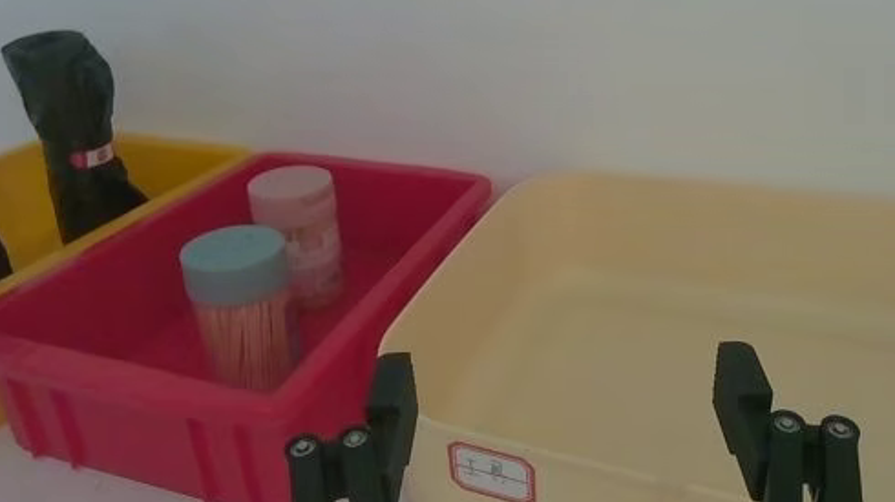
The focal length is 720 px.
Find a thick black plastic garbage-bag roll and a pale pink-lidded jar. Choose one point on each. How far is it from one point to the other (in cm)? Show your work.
Thick black plastic garbage-bag roll: at (61, 72), depth: about 41.6 cm
Pale pink-lidded jar: at (291, 199), depth: about 41.1 cm
Difference across the image: about 15.7 cm
Depth difference = 41.6 - 41.1 = 0.5 cm
Straight-line distance = sqrt(difference across the image^2 + depth difference^2) = sqrt(15.7^2 + 0.5^2) = 15.7 cm
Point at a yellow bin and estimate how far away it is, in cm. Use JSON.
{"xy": [165, 168], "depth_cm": 52.8}
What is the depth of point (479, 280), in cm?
38.6
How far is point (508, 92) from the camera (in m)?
0.46
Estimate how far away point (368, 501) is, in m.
0.14
